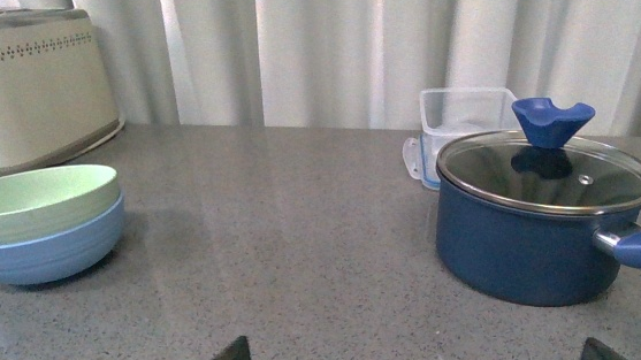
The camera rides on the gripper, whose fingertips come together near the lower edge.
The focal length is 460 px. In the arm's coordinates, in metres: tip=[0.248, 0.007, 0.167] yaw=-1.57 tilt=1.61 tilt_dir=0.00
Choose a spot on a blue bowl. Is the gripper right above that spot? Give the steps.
Blue bowl: pixel (58, 257)
Going straight down, the gripper lands: below the picture
Offset right in the picture ≈ -0.253 m
Offset up in the picture ≈ 0.230 m
Picture right, in the arm's axes = (cos(yaw), sin(yaw)) = (cos(-1.57), sin(-1.57)) = (0.001, -1.000)
Picture up, in the arm's axes = (-sin(yaw), cos(yaw)) = (1.000, 0.001)
Move = offset right · picture right + offset up · picture up = -0.253 · (0.001, -1.000) + 0.230 · (1.000, 0.001) = (0.230, 0.253) m
Goal = tip + move = (0.248, 0.007) + (0.230, 0.253) = (0.478, 0.260) m
Length of the move = √(0.230² + 0.253²) = 0.342 m
Lined up (within 0.02 m)? 0.342 ≥ 0.02, so no
